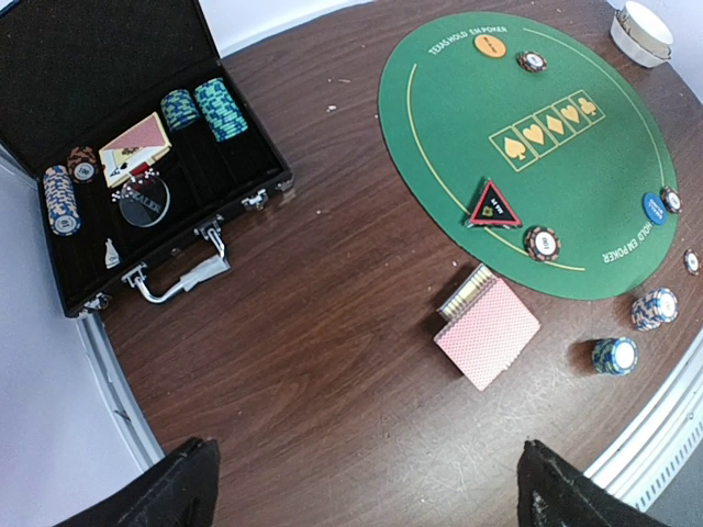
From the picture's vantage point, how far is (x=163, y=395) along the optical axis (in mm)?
332

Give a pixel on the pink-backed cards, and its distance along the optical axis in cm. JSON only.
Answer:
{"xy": [489, 331], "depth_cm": 32.7}

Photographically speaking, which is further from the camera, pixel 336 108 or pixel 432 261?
pixel 336 108

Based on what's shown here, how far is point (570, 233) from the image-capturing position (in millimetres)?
393

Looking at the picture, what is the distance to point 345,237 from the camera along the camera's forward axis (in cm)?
38.0

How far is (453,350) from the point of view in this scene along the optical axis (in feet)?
1.055

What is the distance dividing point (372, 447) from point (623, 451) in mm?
308

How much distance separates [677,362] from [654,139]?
0.354 m

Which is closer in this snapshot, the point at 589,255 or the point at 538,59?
the point at 589,255

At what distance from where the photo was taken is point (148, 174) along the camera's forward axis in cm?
36.4

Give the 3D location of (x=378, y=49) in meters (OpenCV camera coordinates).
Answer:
(0.024, -0.313, 0.449)

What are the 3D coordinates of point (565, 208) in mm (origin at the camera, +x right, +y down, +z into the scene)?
(250, -82, 401)

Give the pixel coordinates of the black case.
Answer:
(66,66)

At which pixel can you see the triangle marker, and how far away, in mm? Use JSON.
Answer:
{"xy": [494, 202], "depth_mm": 385}

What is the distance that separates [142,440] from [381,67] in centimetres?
55.1

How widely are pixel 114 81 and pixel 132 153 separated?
0.312 ft

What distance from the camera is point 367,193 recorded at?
0.393 m

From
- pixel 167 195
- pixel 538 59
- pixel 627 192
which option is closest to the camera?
pixel 167 195

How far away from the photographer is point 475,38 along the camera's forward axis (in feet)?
1.519

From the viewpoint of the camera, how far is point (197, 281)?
0.351 m
